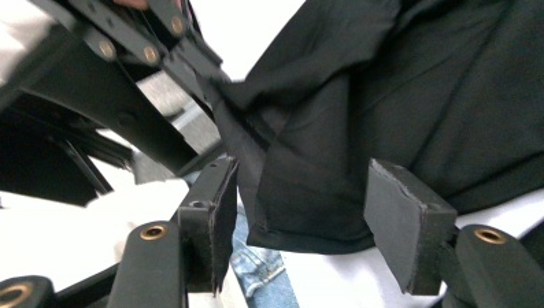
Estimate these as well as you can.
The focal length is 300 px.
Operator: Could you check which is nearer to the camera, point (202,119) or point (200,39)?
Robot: Point (200,39)
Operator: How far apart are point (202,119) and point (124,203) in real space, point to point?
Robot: Roughly 936 mm
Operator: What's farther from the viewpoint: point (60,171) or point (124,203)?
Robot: Point (60,171)
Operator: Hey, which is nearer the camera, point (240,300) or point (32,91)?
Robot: Point (240,300)
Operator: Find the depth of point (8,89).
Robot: Roughly 302 mm
